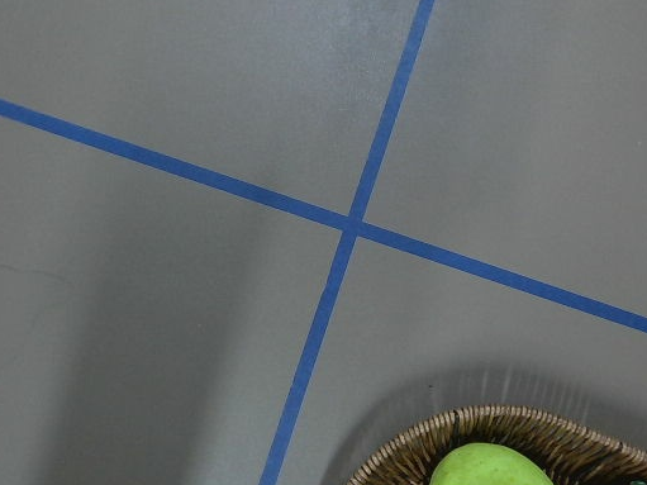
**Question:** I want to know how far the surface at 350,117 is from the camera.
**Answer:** 39.2cm or so.

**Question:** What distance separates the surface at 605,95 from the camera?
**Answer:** Looks like 40.5cm.

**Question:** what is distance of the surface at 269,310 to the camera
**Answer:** Estimated at 38.0cm.

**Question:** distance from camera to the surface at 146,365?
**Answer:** Looks like 37.2cm.

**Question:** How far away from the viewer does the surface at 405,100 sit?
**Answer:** Maybe 39.5cm.

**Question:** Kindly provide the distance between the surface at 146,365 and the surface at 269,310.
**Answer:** Looks like 8.3cm.

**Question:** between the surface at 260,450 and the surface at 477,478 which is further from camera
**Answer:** The surface at 260,450, I'd say.

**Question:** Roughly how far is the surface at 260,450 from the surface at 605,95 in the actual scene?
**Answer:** approx 33.8cm

